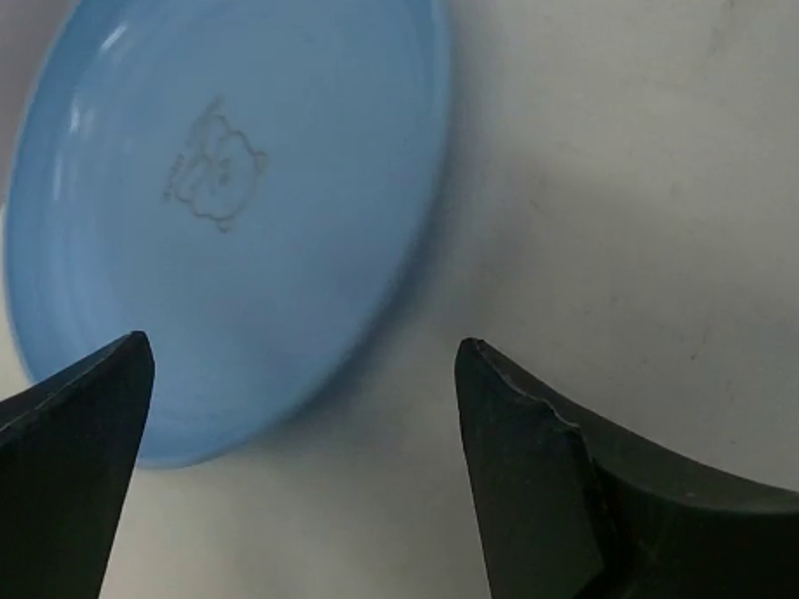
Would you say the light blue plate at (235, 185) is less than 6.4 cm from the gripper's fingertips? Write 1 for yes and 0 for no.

0

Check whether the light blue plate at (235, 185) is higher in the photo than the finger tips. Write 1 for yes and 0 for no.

1

